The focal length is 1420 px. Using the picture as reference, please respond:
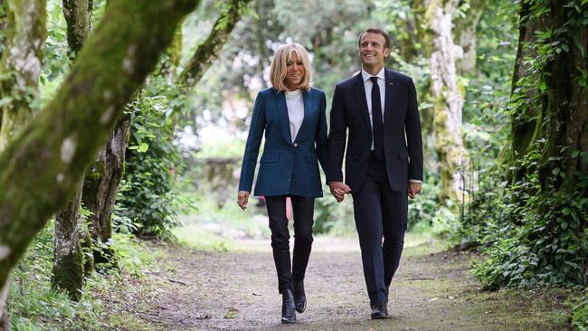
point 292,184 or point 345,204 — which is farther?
point 345,204

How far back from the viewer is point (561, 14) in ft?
39.1

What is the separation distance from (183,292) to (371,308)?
3.69m

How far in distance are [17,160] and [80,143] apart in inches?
11.0

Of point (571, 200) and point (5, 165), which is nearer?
point (5, 165)

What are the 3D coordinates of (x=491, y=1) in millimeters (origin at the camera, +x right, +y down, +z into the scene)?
(3960, -3290, 28355)

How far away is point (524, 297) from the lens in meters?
11.1

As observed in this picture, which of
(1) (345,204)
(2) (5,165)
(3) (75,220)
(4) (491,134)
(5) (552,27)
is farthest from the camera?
(1) (345,204)

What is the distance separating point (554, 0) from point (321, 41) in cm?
3128

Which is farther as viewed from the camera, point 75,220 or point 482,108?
point 482,108

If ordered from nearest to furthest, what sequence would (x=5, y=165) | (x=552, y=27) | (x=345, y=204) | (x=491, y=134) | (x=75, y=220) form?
(x=5, y=165) < (x=75, y=220) < (x=552, y=27) < (x=491, y=134) < (x=345, y=204)

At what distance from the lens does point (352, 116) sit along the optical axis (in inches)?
429

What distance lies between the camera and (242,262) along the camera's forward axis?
20.8 m

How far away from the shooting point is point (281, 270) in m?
10.8

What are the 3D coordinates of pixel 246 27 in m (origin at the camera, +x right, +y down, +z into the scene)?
(-1.53, -4.43, 45.48)

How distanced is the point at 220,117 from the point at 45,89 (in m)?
26.0

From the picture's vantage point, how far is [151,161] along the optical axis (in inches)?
834

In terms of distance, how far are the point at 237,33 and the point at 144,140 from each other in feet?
83.9

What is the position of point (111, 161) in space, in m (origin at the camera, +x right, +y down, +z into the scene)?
(-1.71, -0.04, 13.30)

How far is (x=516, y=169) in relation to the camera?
51.0 ft

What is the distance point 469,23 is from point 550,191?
19615mm

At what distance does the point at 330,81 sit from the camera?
135 ft

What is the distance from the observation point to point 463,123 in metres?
32.8
